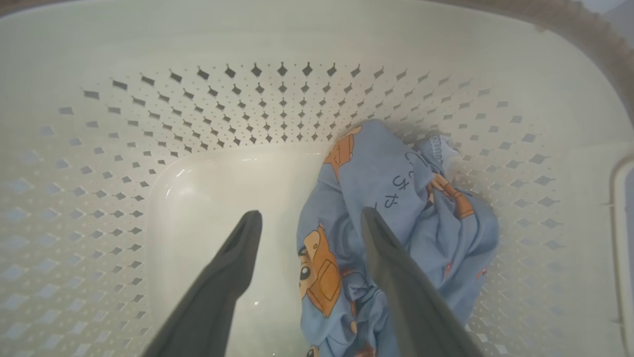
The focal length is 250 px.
From where the picture was taken, the point at (570,172) is about 4.3 in away.
From where the picture was taken, the point at (348,26) is about 3.4 in away.
From where the picture was taken, the point at (100,81) is about 3.7 in away.
